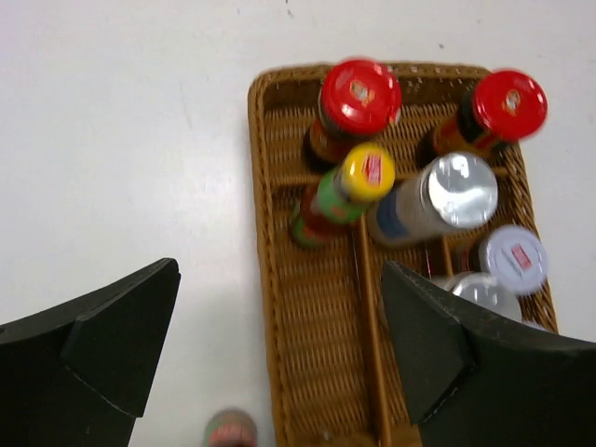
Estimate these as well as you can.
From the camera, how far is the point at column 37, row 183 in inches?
15.2

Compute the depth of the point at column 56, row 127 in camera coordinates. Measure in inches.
15.8

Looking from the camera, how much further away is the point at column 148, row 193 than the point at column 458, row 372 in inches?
12.6

